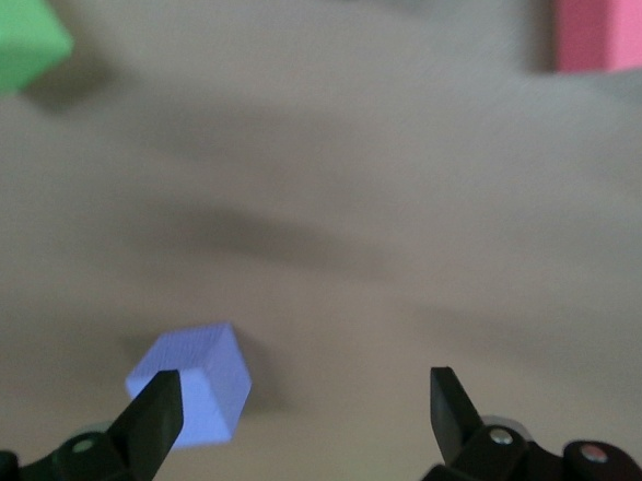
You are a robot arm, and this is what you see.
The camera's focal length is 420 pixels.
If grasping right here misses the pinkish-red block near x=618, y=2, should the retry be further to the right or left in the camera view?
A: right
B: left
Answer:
A
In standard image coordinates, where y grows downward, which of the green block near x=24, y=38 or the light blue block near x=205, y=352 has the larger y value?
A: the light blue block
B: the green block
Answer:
A
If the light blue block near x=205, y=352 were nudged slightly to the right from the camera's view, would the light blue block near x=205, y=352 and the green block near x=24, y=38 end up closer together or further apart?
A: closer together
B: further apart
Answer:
B
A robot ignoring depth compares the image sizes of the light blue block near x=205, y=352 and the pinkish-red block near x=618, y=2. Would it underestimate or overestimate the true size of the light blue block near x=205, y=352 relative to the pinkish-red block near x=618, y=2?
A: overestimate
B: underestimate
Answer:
B
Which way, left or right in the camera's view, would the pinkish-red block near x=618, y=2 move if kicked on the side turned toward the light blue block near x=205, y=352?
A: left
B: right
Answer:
B
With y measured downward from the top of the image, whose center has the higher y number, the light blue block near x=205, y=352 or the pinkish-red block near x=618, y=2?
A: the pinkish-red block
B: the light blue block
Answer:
B
